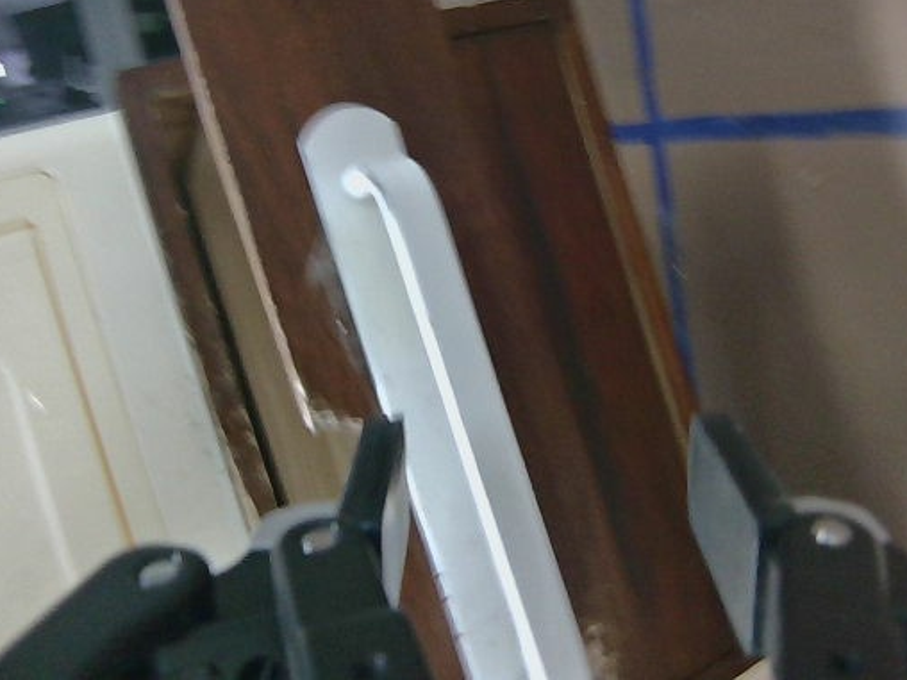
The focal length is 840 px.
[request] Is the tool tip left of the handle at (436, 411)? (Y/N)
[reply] N.
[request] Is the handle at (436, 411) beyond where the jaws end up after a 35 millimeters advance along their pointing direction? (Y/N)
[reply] Y.
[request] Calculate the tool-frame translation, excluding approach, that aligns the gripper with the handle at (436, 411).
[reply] 27 millimeters to the left / 21 millimeters down.
